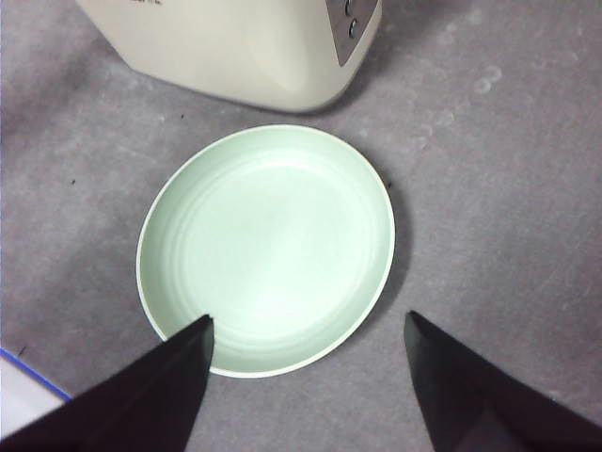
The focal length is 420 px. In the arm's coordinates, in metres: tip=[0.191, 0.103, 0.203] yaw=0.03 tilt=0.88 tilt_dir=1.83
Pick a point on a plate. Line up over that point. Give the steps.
Plate: pixel (268, 234)
Spot straight below the gripper: (380, 395)
Error right in the image: about -0.080 m
Error up in the image: about 0.119 m
Image right, in the arm's axes = (cos(yaw), sin(yaw)) = (cos(0.03), sin(0.03)) = (1.000, 0.030)
Image up, in the arm's axes = (-sin(yaw), cos(yaw)) = (-0.030, 1.000)
Move = error right * image right + error up * image up = -0.080 * (1.000, 0.030) + 0.119 * (-0.030, 1.000) = (-0.084, 0.117) m
Goal = tip + move = (0.191, 0.103) + (-0.084, 0.117) = (0.107, 0.220) m
Distance to move = sqrt((-0.084)^2 + 0.117^2) = 0.144 m
Lined up before the move (within 0.02 m)? 0.144 >= 0.02, so no
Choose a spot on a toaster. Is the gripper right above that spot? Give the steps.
Toaster: pixel (287, 56)
Spot straight below the gripper: (380, 395)
Error right in the image: about -0.041 m
Error up in the image: about 0.217 m
Image right, in the arm's axes = (cos(yaw), sin(yaw)) = (cos(0.03), sin(0.03)) = (1.000, 0.030)
Image up, in the arm's axes = (-sin(yaw), cos(yaw)) = (-0.030, 1.000)
Move = error right * image right + error up * image up = -0.041 * (1.000, 0.030) + 0.217 * (-0.030, 1.000) = (-0.048, 0.216) m
Goal = tip + move = (0.191, 0.103) + (-0.048, 0.216) = (0.143, 0.319) m
Distance to move = sqrt((-0.048)^2 + 0.216^2) = 0.221 m
Lined up (within 0.02 m)? 0.221 >= 0.02, so no
